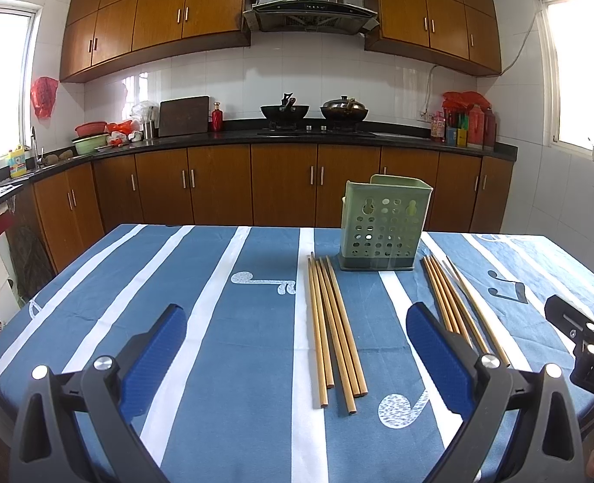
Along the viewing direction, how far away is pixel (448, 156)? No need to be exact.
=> The camera sees pixel (448, 156) at a depth of 1.41 metres.
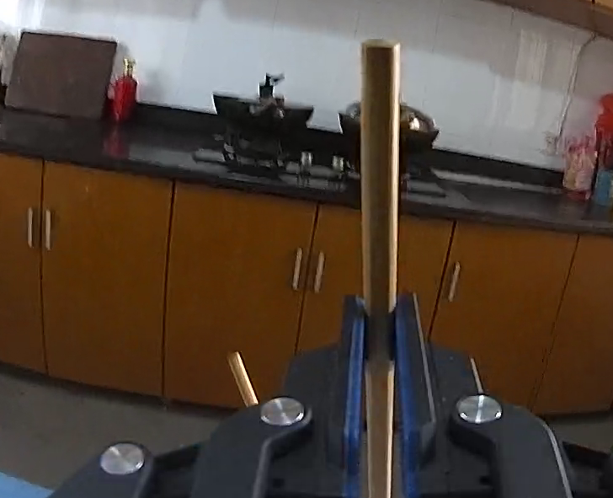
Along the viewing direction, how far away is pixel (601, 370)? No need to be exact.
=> The camera sees pixel (601, 370) at a depth of 1.51 metres.
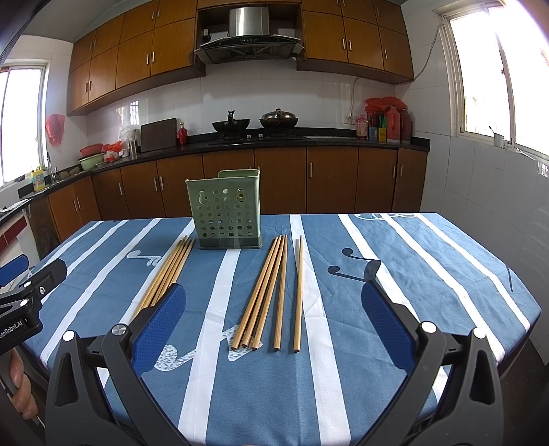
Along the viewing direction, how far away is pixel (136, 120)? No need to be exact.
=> The camera sees pixel (136, 120) at a depth of 1.65 metres.
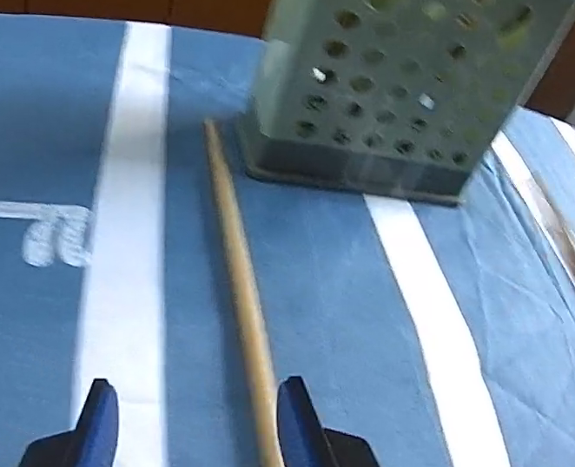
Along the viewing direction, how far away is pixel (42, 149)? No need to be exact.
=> The camera sees pixel (42, 149) at a depth of 0.22 metres.
